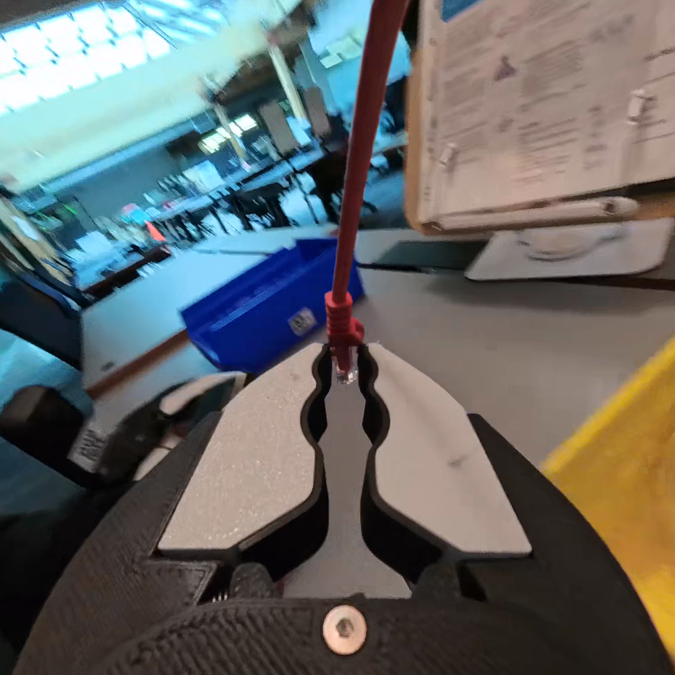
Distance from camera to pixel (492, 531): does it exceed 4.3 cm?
Yes.
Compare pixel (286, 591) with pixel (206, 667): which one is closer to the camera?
Pixel (206, 667), by the look of it.
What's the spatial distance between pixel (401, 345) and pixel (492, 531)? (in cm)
Approximately 43.2 cm.
